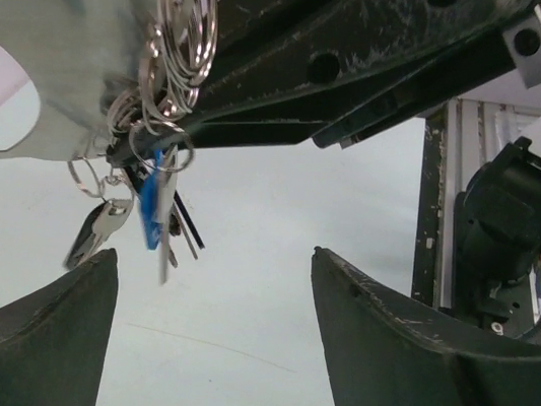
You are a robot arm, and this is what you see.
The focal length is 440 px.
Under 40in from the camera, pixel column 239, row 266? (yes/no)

yes

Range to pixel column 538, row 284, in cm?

47.4

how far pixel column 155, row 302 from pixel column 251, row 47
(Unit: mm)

390

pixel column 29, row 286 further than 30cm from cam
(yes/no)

yes

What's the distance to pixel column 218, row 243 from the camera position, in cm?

51.9

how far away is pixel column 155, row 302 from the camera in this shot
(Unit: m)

0.463

